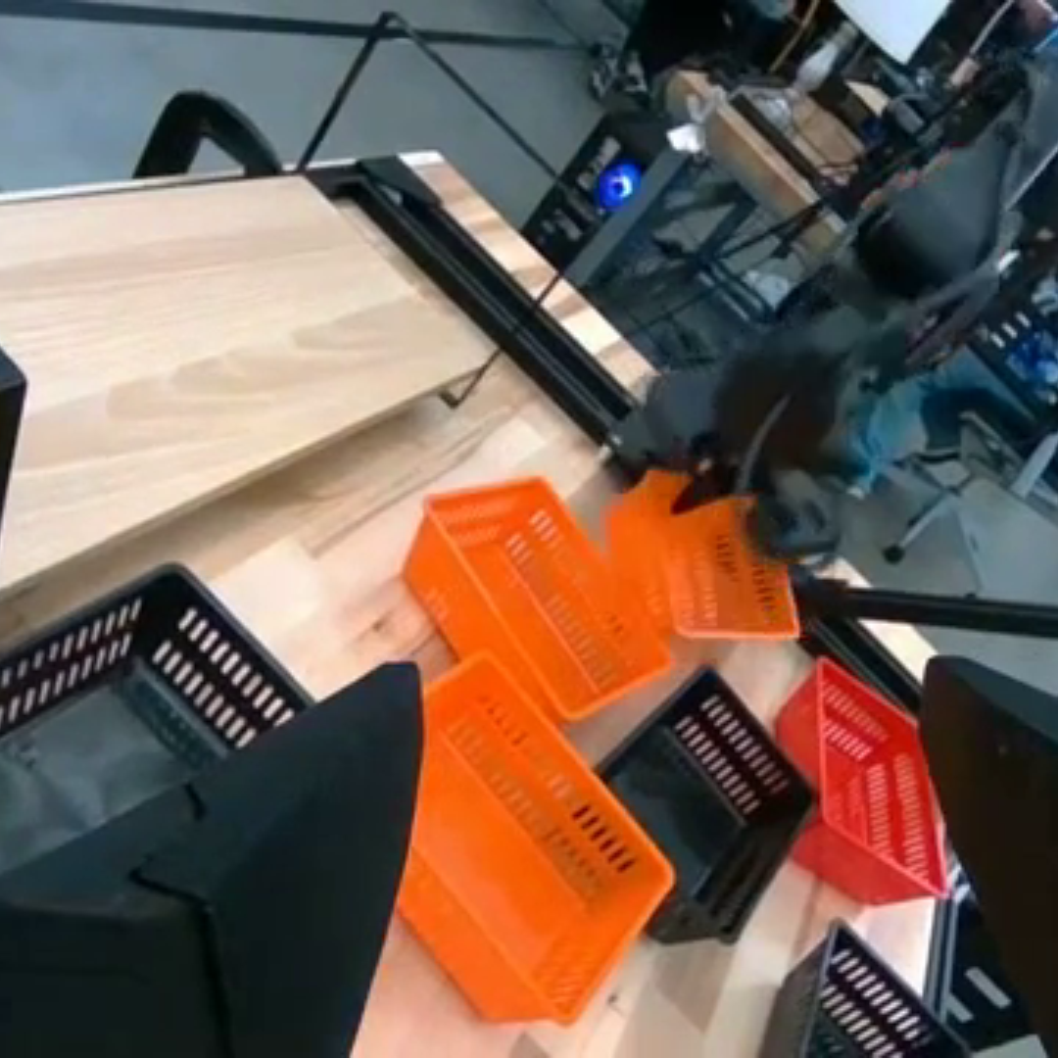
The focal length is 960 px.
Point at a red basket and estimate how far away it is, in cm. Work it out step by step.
Position in the image: (856, 780)
Endpoints: (840, 665), (878, 903)
Size in pixels = sqrt((878 - 840)**2 + (903 - 665)**2) = 241 px
Actual size ~ 16.9 cm
Depth = focal length * actual size / size in pixels = 960 * 16.9 / 241 = 67.3 cm
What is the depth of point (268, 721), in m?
0.425
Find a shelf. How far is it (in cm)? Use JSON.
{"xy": [77, 351], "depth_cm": 46.6}
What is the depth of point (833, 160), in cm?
220.6
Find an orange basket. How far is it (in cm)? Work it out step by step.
Position in the image: (530, 824)
Endpoints: (411, 927), (591, 776)
Size in pixels = sqrt((591 - 411)**2 + (927 - 776)**2) = 235 px
Actual size ~ 11.6 cm
Depth = focal length * actual size / size in pixels = 960 * 11.6 / 235 = 47.4 cm
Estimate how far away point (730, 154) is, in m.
2.014
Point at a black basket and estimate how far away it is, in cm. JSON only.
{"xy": [48, 733], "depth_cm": 39.2}
